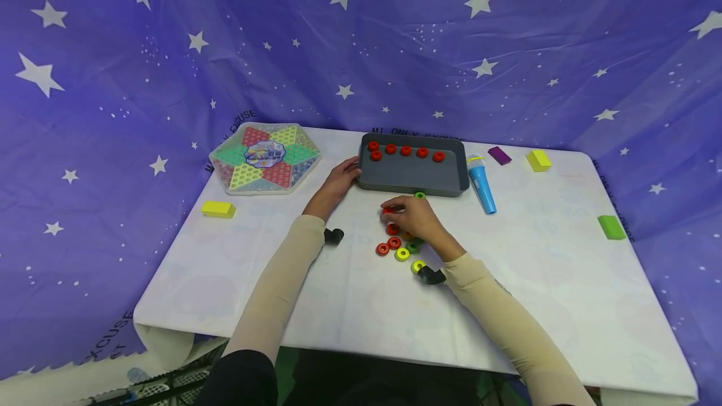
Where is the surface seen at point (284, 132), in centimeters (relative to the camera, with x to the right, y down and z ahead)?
(-21.1, -21.9, 72.1)

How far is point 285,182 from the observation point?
0.636 metres

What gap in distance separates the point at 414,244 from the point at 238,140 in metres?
0.557

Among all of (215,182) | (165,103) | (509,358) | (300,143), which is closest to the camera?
(509,358)

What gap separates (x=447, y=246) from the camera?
0.442 meters

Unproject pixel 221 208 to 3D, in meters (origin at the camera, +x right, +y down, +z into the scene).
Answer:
(-0.304, 0.013, 0.567)

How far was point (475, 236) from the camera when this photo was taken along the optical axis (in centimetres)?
57.5

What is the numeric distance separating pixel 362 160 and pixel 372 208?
0.169 m

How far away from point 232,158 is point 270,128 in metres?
0.149

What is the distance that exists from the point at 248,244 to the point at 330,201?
0.662 feet

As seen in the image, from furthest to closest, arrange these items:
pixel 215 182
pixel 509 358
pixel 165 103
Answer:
pixel 215 182
pixel 165 103
pixel 509 358

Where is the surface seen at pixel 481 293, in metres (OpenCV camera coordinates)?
(0.192, 0.158, 0.408)

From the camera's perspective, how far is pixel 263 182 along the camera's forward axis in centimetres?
63.4

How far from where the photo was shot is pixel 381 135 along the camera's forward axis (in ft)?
2.517

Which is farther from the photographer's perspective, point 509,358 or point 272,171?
point 272,171

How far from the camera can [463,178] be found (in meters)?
0.655

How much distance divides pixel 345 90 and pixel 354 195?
0.291 metres

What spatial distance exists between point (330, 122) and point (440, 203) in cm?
43.6

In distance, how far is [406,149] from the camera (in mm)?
687

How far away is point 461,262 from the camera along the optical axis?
42.8cm

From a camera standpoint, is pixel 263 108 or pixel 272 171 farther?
pixel 263 108

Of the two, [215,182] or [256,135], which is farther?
[256,135]

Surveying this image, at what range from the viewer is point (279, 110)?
759 millimetres
